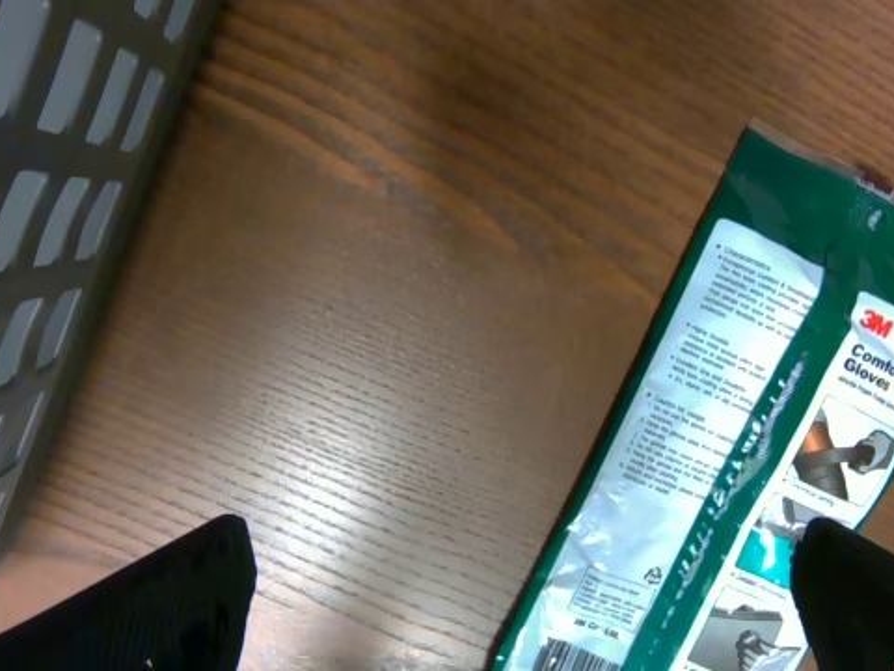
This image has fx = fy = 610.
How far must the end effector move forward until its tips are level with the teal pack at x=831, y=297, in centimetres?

16.6

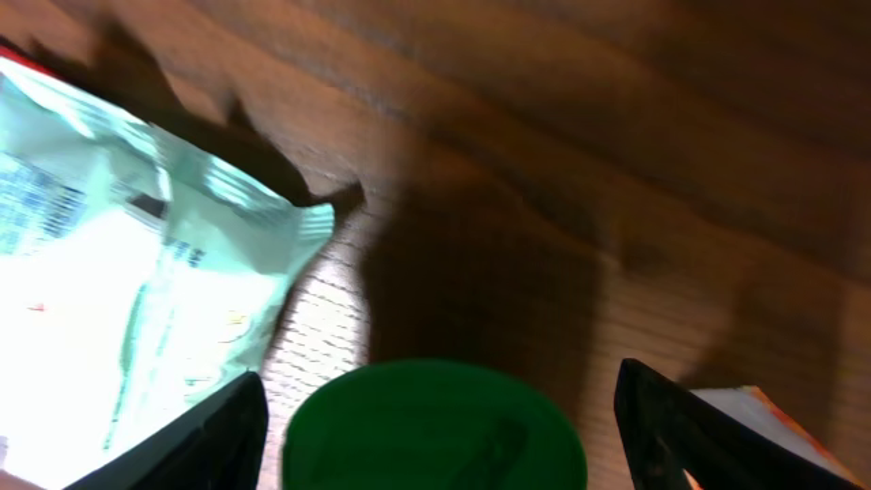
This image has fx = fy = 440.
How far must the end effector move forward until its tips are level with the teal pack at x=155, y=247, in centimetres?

1.7

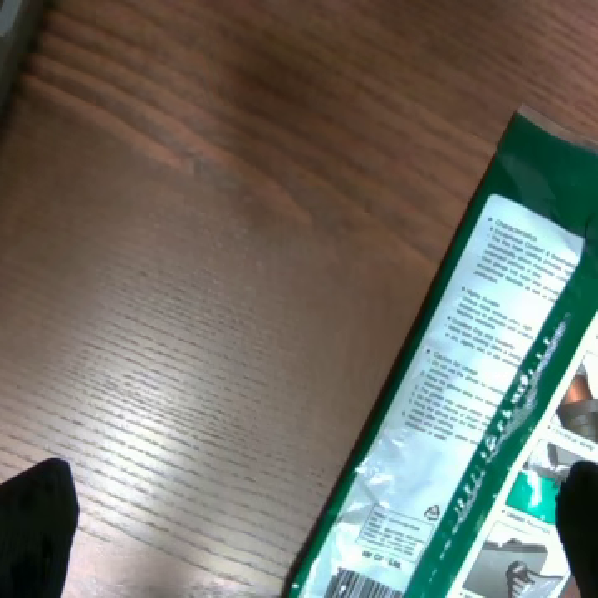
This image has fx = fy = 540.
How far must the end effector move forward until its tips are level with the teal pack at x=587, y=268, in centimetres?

16.6

